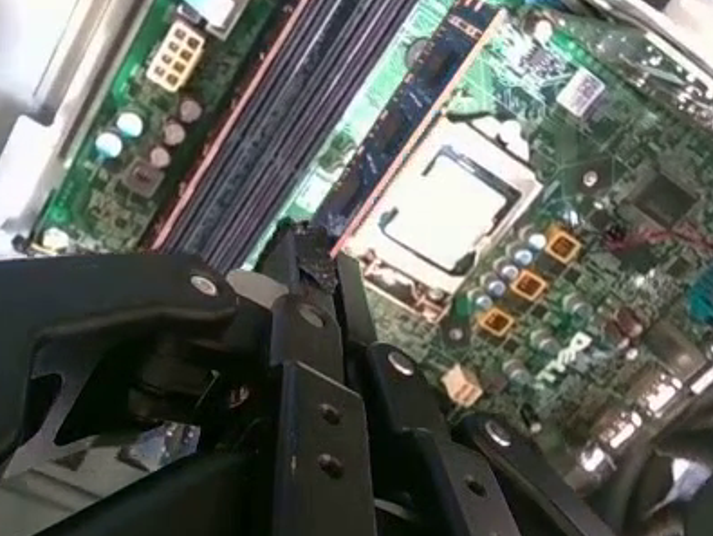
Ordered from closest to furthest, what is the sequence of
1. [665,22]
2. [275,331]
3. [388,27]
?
[275,331]
[665,22]
[388,27]

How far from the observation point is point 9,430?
6.6 cm

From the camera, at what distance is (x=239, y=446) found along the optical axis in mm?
95

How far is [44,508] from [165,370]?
0.227 m

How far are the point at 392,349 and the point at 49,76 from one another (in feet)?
0.553

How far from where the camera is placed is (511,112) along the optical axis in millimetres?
248

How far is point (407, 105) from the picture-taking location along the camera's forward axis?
240mm

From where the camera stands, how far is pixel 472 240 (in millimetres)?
261

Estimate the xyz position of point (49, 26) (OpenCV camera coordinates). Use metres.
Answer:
(-0.100, -0.079, 0.229)

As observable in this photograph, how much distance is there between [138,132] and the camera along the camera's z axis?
22.3cm

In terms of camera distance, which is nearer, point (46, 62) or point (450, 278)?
point (46, 62)

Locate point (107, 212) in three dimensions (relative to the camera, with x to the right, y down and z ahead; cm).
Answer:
(-8.6, -1.9, 24.1)

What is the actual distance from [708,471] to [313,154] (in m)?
0.163

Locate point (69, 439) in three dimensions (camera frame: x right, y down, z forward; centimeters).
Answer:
(-3.9, 2.3, 9.3)

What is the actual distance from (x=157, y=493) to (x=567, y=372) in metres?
0.251

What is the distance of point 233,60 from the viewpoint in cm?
22.1

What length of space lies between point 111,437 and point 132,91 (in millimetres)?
155

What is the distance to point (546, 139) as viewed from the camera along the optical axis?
25.4 centimetres

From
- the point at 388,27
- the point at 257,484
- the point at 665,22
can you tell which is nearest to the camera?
the point at 257,484

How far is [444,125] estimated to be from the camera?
24.4 cm

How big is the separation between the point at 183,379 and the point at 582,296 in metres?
0.211

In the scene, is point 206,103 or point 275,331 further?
point 206,103

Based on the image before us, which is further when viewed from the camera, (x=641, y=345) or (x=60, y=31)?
(x=641, y=345)
